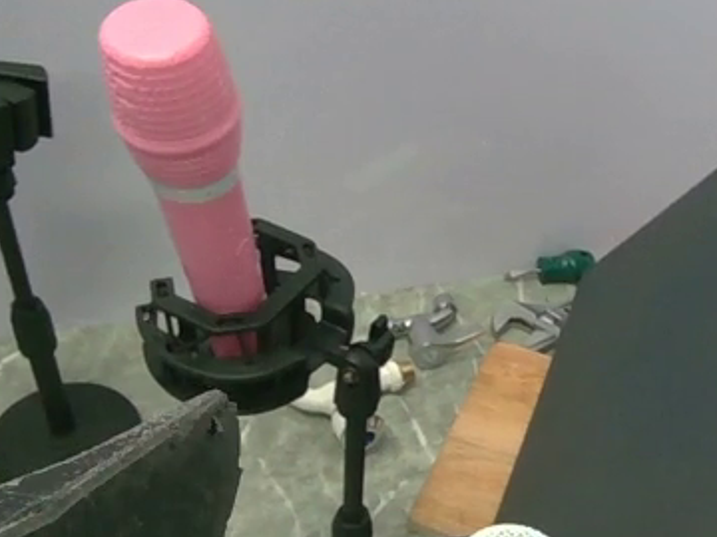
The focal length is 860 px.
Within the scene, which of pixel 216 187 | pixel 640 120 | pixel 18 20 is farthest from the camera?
pixel 640 120

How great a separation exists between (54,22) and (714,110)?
1.903 feet

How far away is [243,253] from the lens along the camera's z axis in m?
0.395

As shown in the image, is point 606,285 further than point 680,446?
Yes

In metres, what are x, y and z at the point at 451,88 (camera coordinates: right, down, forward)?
(0.082, -0.155, 0.747)

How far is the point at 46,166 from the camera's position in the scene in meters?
0.727

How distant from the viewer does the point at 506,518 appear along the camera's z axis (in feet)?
2.010

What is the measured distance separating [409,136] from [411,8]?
0.382 ft

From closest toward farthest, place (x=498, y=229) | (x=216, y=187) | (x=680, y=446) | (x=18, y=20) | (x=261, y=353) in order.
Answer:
(x=216, y=187) < (x=261, y=353) < (x=680, y=446) < (x=18, y=20) < (x=498, y=229)

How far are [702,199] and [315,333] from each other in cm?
41.8

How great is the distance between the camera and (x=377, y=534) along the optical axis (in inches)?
25.87

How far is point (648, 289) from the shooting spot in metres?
0.674

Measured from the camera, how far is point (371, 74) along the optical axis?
0.725 m

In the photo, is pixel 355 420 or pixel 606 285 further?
pixel 606 285

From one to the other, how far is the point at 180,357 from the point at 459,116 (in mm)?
432

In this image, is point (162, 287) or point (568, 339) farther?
point (568, 339)

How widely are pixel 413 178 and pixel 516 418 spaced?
0.240 metres

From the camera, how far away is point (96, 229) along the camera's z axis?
771 mm

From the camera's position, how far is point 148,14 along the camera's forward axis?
1.034 feet

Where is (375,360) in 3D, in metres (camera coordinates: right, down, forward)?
(0.010, 0.045, 0.420)

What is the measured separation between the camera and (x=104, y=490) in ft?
0.355

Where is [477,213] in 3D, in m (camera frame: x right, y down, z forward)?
(0.118, -0.054, 0.842)

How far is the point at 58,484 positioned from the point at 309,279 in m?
0.325
